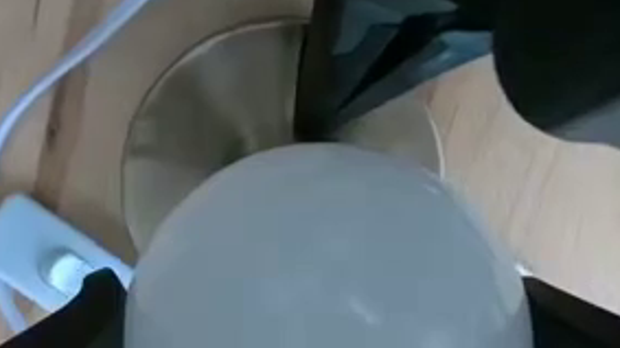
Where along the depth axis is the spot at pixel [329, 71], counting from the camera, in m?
Its depth is about 0.179m.

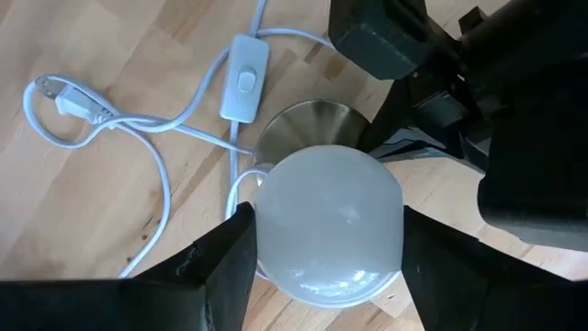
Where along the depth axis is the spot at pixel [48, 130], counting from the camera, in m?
Its depth is about 0.242m.

